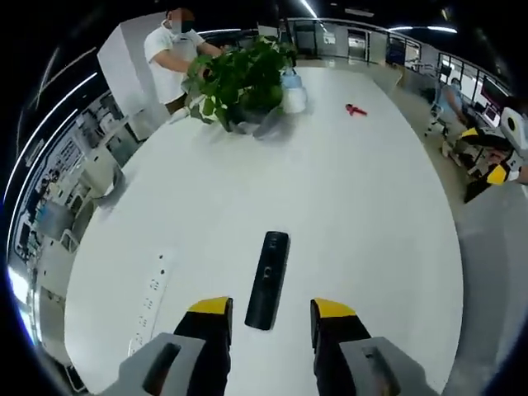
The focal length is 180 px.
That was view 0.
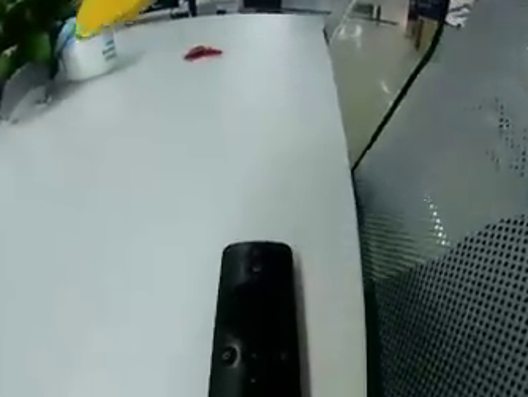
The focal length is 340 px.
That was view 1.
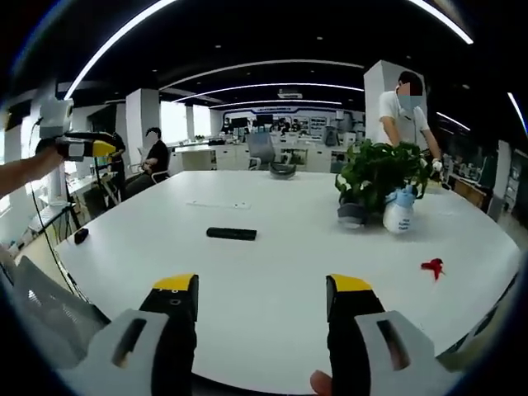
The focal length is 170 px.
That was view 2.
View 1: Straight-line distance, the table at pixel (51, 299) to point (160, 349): 8 cm.
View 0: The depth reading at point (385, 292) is 20 cm.
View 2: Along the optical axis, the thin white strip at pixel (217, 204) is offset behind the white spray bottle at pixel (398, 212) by 30 cm.
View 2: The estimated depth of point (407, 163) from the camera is 42 cm.
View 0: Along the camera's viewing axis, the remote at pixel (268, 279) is 24 cm out.
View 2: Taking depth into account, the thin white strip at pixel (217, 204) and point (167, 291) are 63 cm apart.
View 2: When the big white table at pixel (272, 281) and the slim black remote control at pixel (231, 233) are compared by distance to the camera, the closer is the big white table.
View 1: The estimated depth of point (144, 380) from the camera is 13 cm.
